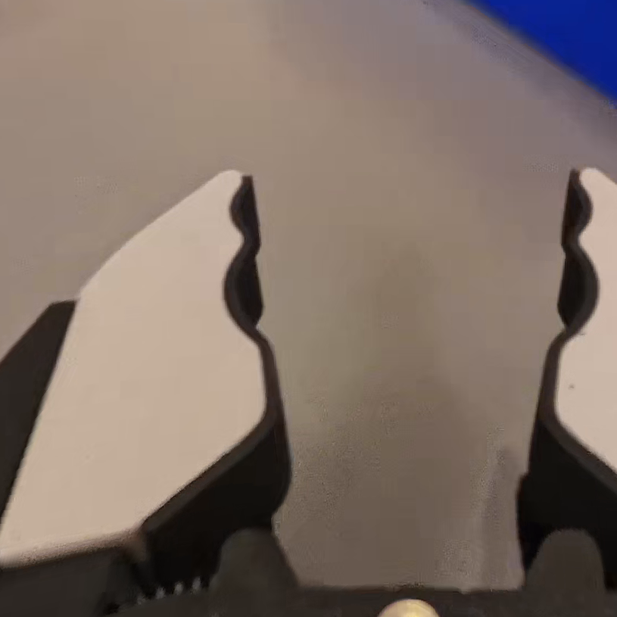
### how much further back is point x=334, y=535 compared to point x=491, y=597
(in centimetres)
12.7

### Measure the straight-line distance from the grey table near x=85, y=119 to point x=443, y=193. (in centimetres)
13.8

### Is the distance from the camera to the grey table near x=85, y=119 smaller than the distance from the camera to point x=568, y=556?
No.

